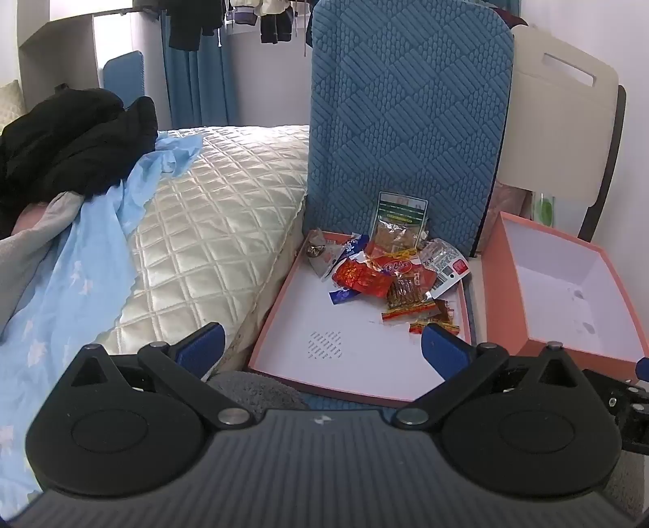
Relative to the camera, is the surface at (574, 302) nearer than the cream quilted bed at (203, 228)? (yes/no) no
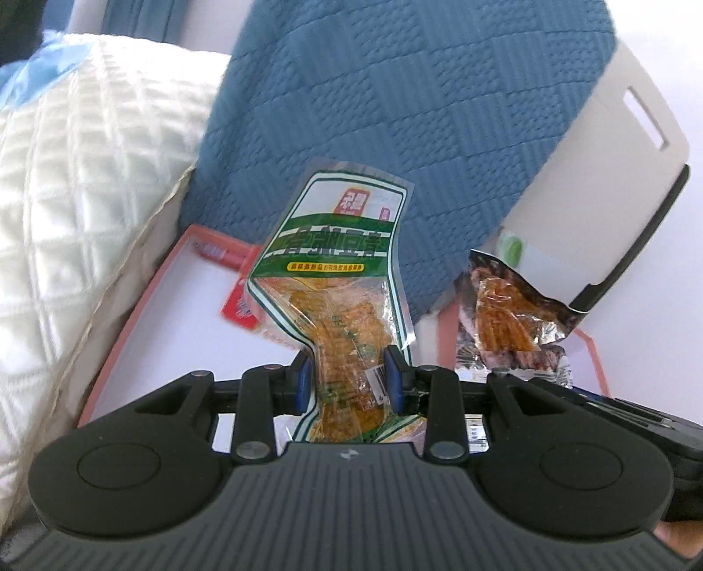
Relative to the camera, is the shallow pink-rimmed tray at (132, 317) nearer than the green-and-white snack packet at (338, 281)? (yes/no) no
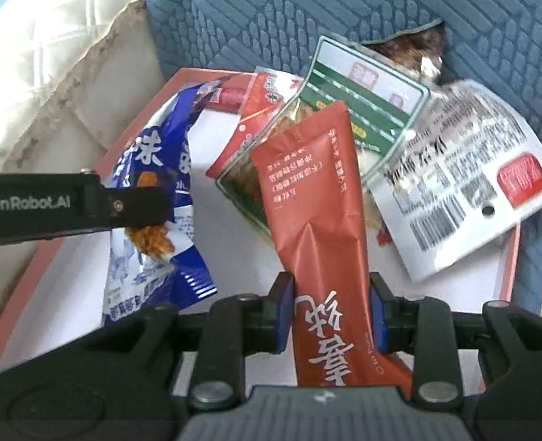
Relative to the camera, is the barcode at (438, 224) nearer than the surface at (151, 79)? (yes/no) yes
